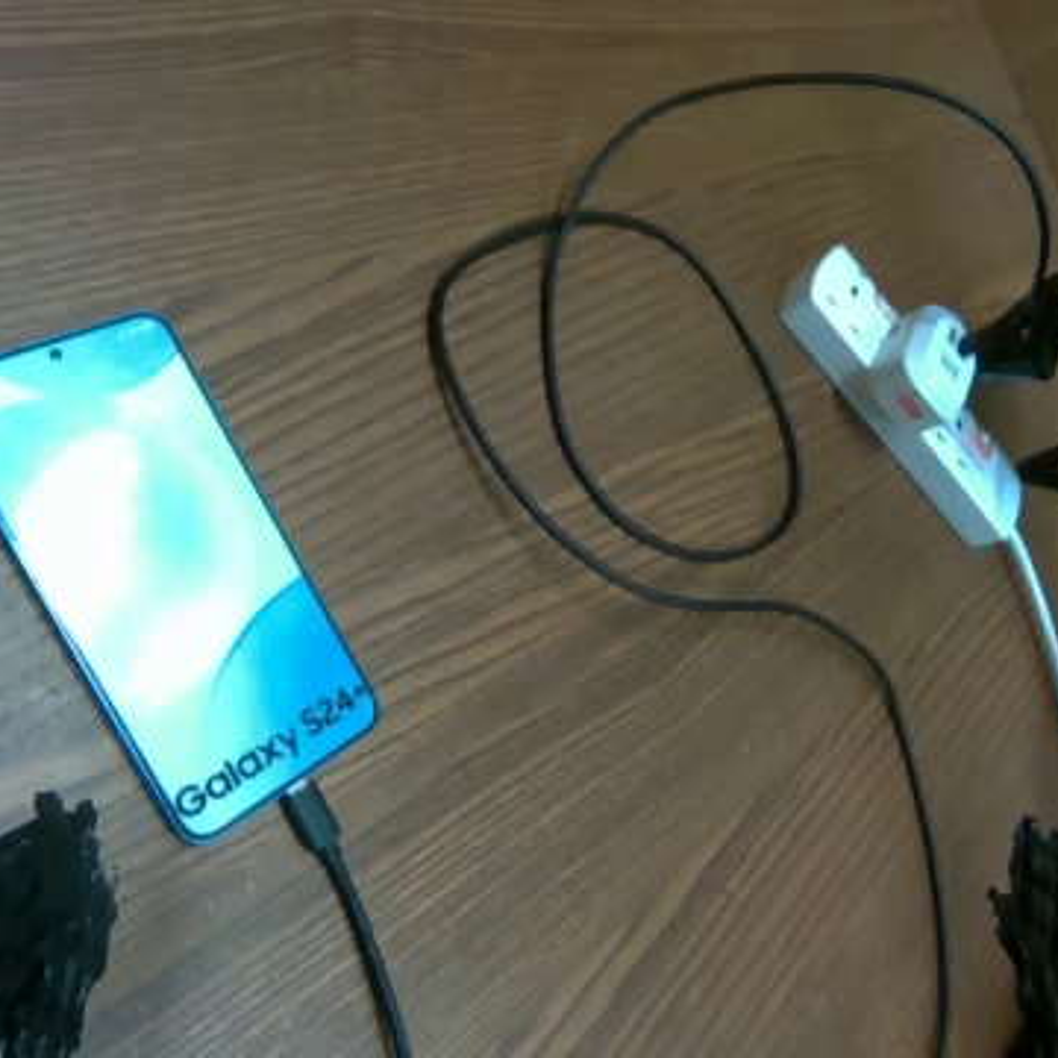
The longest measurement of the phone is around 156 millimetres.
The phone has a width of 73 millimetres.
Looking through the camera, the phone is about 291 millimetres away.
